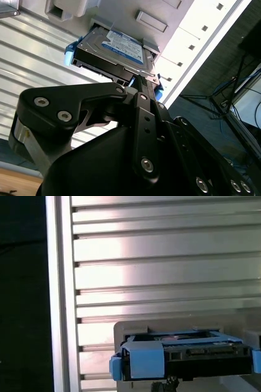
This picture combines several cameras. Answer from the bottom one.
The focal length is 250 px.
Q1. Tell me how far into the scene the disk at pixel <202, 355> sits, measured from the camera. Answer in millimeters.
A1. Along the camera's viewing axis, the disk at pixel <202, 355> is 187 mm out.

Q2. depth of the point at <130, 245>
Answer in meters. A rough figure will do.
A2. The point at <130, 245> has a depth from the camera of 0.35 m.

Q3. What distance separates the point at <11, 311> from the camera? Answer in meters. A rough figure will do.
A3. The depth of the point at <11, 311> is 1.18 m.

